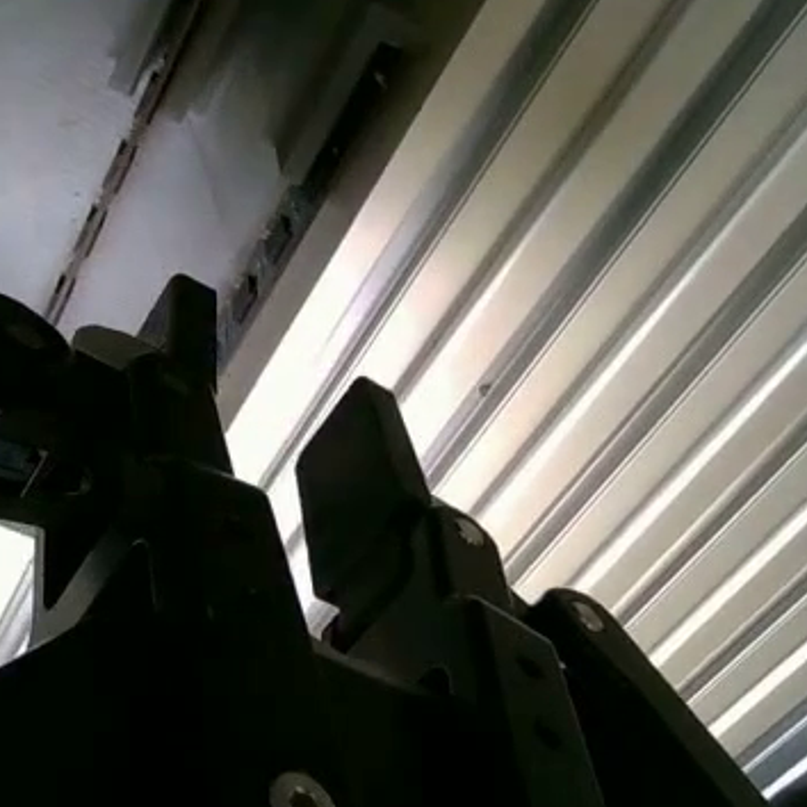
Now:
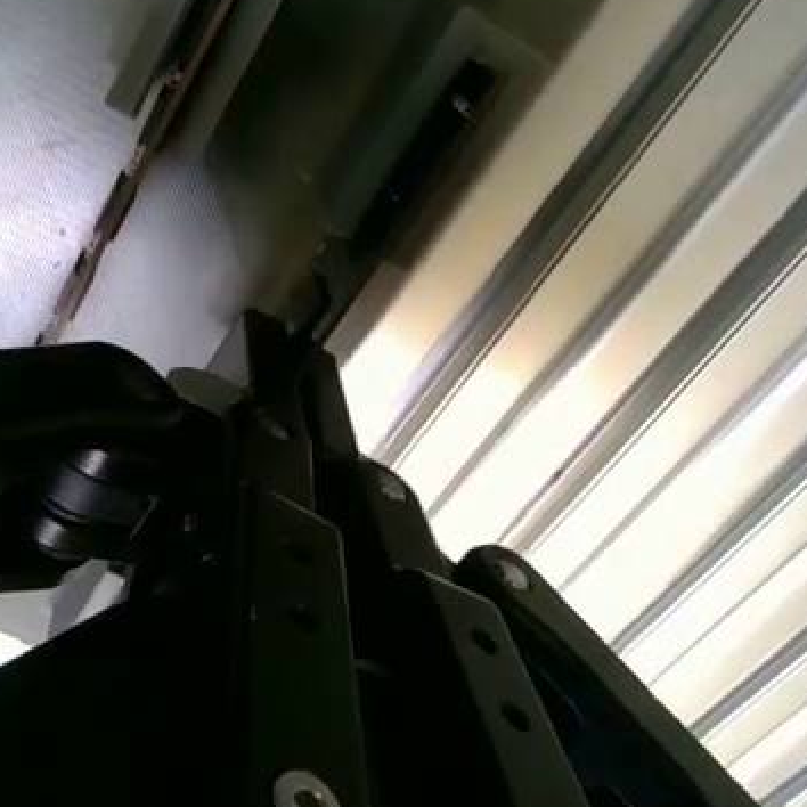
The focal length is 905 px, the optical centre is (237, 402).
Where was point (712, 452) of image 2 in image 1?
[606, 355]
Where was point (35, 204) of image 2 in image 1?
[54, 170]
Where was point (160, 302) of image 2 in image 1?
[154, 244]
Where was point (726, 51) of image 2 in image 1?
[584, 29]
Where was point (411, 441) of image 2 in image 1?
[361, 354]
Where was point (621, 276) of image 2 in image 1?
[519, 211]
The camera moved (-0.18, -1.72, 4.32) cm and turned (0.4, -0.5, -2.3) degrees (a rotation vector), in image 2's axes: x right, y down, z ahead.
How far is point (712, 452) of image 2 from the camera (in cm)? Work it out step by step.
In image 1: (606, 355)
Lens distortion: small
With the camera's turn undone = (606, 355) rotated by (-0.4, 0.5, 2.3) degrees = (617, 376)
Disparity in x = 617 - 712 = -95 px
Pixels from centre = 617 - 237 = 380 px
Depth = (focal length × move right - pixels from centre × move ahead) / disparity = (905 × (-0.18) - 380 × 4.32) / (-95) = (-162.9 - 1641.6) / (-95) = -1804.5 / (-95) = 19.0 cm
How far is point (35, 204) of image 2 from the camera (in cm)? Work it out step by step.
In image 1: (54, 170)
Lens distortion: small
With the camera's turn undone = (54, 170) rotated by (-0.4, 0.5, 2.3) degrees = (72, 170)
Disparity in x = 72 - 35 = 37 px
Pixels from centre = 72 - 237 = -165 px
Depth = (focal length × move right - pixels from centre × move ahead) / disparity = (905 × (-0.18) - (-165) × 4.32) / 37 = (-162.9 - (-712.8)) / 37 = 549.9 / 37 = 14.9 cm
